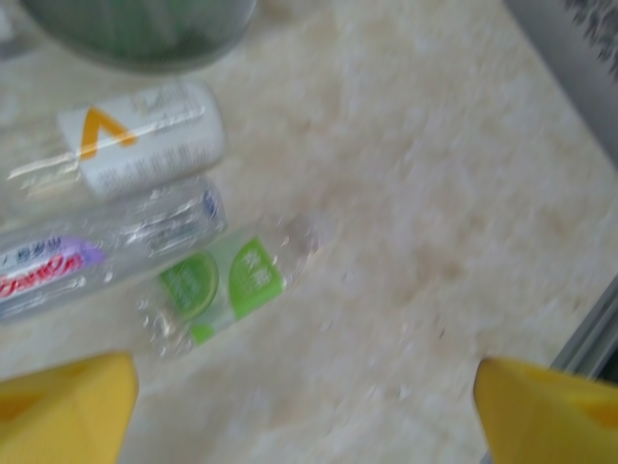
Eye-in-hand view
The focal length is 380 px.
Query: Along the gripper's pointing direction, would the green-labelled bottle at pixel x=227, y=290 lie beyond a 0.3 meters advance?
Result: No
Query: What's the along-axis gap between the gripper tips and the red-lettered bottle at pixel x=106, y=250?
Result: 0.144 meters
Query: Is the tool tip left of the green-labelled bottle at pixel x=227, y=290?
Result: No
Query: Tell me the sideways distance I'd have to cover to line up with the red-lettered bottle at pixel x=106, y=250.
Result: Left 0.128 meters
